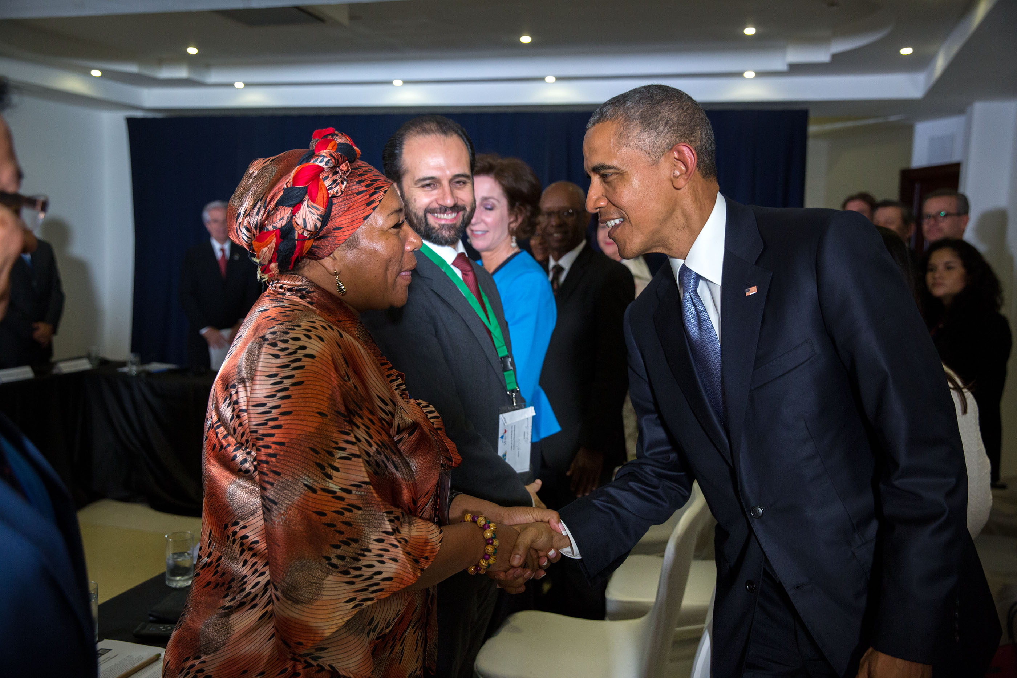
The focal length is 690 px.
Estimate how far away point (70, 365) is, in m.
4.992
